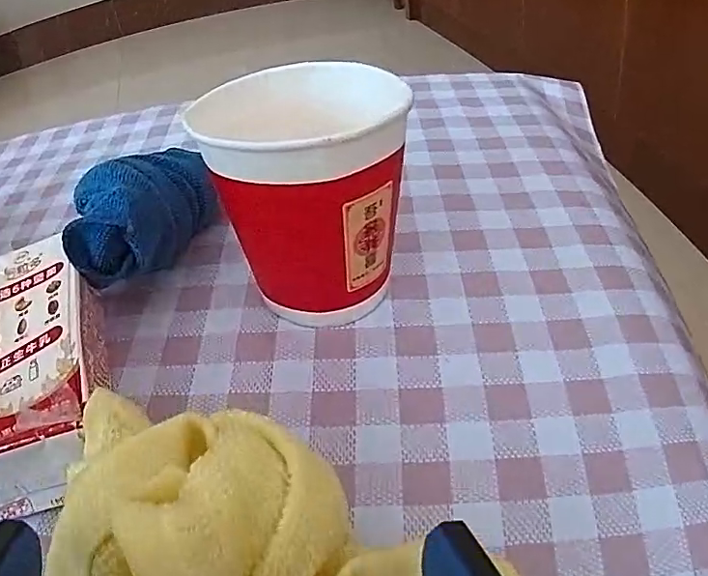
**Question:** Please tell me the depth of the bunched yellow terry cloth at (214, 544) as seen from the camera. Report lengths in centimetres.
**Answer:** 10.5 centimetres

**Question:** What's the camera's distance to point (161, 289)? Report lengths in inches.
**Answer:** 9.6 inches

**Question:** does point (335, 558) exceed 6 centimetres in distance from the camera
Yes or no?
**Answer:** Yes

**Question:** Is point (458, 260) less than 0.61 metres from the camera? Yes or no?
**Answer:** Yes

